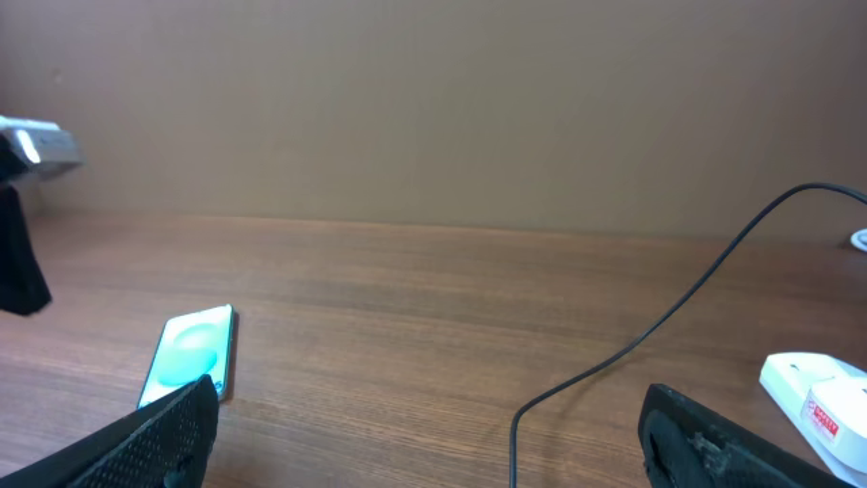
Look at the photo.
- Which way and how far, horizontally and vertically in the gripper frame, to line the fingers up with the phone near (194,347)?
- Move the gripper 22.3 centimetres left and 18.9 centimetres down.
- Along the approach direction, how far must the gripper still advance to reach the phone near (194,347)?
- About 26.0 centimetres, forward only.
